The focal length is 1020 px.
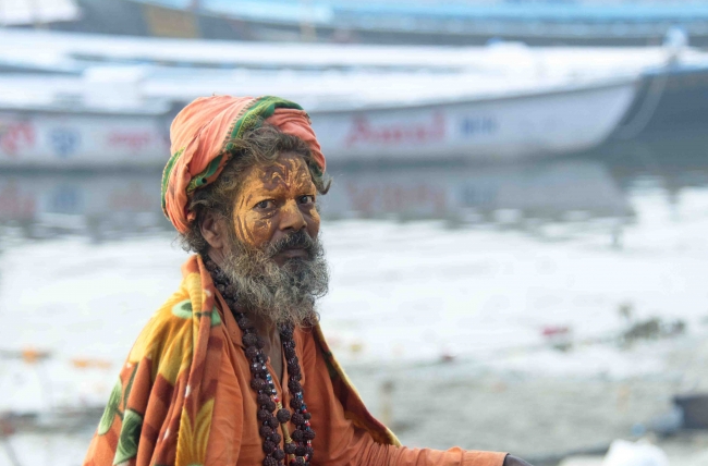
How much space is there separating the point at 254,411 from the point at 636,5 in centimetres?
2057

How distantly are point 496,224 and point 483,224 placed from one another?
0.44 ft

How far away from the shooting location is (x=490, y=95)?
14.2m

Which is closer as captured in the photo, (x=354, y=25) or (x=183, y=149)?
(x=183, y=149)

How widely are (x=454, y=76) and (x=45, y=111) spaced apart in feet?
19.7

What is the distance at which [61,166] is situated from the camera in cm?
1414

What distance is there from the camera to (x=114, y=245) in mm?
9867

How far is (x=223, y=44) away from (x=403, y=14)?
3595 mm

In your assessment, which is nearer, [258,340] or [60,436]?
[258,340]

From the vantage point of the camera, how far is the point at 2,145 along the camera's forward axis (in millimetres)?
14049

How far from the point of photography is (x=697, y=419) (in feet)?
14.6

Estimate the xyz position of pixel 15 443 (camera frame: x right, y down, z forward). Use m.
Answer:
(-1.51, 0.94, 4.55)

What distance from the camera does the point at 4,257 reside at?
31.2ft

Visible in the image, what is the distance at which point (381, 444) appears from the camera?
202cm

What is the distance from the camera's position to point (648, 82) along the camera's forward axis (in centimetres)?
1551

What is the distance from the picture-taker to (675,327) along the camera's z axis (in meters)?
6.15

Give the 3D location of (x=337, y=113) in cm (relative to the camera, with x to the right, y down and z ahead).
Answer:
(-23, -164, 1395)

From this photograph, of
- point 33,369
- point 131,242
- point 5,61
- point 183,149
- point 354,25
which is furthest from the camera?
point 354,25

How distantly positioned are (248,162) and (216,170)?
0.20 feet

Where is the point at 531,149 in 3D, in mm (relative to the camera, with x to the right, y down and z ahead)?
(2554, -1203, 14691)

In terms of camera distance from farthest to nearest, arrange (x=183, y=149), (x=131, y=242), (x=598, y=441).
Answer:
(x=131, y=242), (x=598, y=441), (x=183, y=149)

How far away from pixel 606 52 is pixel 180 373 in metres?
16.8
